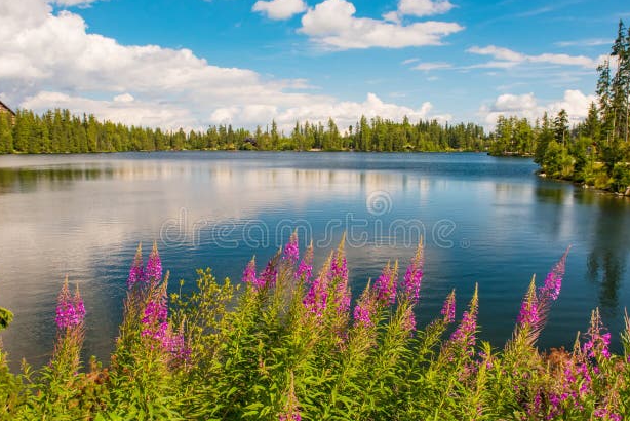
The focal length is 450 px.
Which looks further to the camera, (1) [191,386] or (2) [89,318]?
(2) [89,318]

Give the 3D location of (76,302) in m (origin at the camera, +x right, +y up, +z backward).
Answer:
(-3.47, -1.34, -6.51)

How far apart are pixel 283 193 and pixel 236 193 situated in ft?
20.8

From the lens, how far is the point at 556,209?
50.2 meters

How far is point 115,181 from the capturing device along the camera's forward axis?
75.2 metres

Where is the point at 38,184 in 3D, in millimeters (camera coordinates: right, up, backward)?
(-41241, 3848, -66956)

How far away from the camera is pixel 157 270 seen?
25.7 ft

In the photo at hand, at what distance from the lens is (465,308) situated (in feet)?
68.8

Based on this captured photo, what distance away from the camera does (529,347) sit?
626 centimetres

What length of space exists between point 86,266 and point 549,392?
25.6 meters

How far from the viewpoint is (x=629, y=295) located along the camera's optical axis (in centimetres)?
2365

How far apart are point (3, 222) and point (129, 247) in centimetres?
1597

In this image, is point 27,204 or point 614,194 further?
point 614,194

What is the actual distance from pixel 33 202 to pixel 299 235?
33.2m

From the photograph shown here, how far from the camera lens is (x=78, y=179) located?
77048 mm

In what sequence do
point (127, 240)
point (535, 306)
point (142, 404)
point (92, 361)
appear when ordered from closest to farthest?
point (142, 404) → point (535, 306) → point (92, 361) → point (127, 240)

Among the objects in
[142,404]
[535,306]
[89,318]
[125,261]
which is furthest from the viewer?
[125,261]

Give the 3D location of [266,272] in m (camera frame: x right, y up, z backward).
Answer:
(-0.82, -1.05, -7.55)

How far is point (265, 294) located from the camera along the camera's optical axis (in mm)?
7175

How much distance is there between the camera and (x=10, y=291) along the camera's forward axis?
21786 millimetres

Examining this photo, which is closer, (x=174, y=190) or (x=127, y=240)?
(x=127, y=240)

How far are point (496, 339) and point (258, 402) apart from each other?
598 inches

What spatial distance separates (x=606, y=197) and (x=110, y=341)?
207 feet
